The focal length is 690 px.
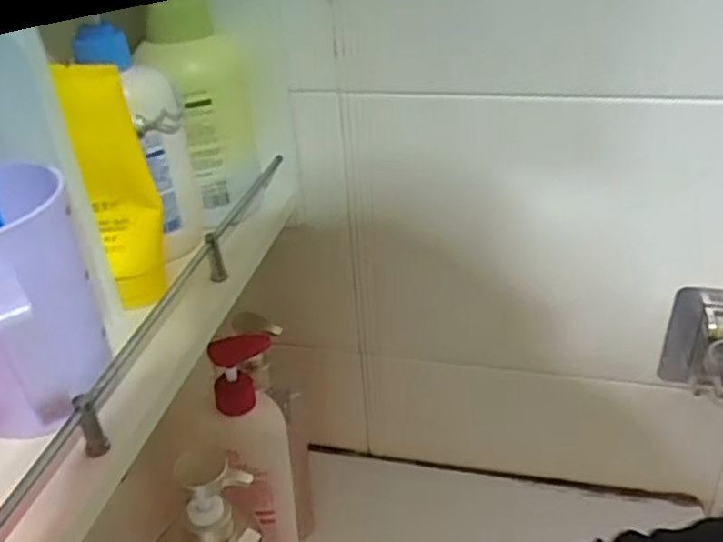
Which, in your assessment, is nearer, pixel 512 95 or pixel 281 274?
pixel 512 95

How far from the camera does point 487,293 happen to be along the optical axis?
622 mm

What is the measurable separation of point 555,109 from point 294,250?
25.3cm

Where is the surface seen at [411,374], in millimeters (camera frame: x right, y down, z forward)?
(48, 98, 661)

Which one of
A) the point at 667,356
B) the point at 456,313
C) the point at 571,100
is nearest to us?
the point at 571,100

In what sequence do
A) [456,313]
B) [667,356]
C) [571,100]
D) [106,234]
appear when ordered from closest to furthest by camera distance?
[106,234], [571,100], [667,356], [456,313]

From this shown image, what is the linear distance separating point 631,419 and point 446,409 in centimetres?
16.9

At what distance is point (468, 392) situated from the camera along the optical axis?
0.657 m

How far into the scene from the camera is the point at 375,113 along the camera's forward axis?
1.870ft

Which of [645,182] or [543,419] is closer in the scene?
[645,182]

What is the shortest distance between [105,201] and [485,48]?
9.51 inches

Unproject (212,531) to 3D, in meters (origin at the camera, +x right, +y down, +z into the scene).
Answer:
(-0.106, 0.184, 0.490)

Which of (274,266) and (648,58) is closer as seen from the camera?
(648,58)

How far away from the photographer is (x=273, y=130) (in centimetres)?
58.3

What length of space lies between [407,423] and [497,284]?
7.20 inches

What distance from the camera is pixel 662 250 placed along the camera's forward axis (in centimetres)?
57.2

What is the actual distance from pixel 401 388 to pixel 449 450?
3.51 inches

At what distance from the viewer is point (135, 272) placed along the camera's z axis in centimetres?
42.7

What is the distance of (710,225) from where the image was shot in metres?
0.560

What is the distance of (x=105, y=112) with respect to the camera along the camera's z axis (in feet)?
1.245

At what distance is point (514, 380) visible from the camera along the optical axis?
63.8cm

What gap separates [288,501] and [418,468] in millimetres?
185

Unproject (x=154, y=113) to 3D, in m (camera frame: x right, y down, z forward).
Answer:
(-0.126, -0.096, 0.420)
